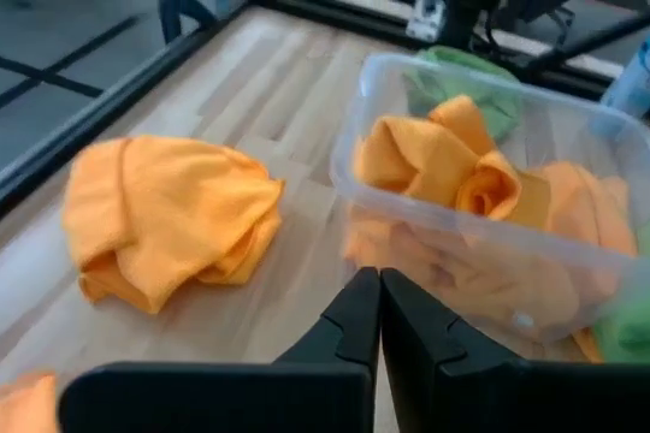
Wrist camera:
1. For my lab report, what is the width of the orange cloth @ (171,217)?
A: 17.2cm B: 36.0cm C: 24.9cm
A
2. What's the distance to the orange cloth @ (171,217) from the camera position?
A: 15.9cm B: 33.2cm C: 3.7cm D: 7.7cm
B
